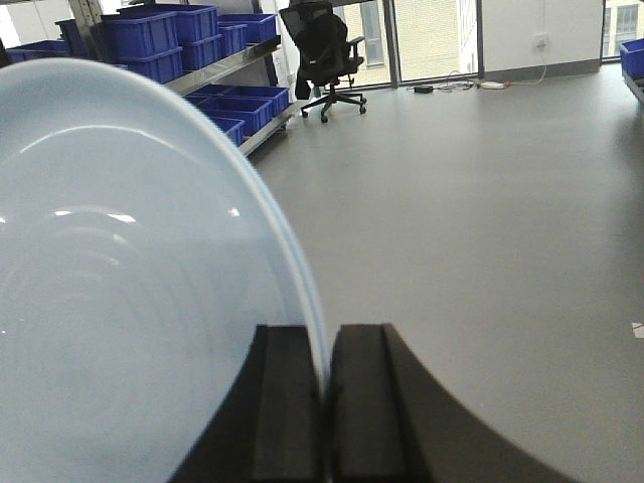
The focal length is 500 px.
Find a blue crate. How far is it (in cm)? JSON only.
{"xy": [142, 35], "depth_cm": 228.0}
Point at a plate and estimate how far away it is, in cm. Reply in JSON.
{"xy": [148, 247], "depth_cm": 16.0}
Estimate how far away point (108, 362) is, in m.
0.160
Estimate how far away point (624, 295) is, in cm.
159.8
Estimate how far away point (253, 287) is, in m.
0.151
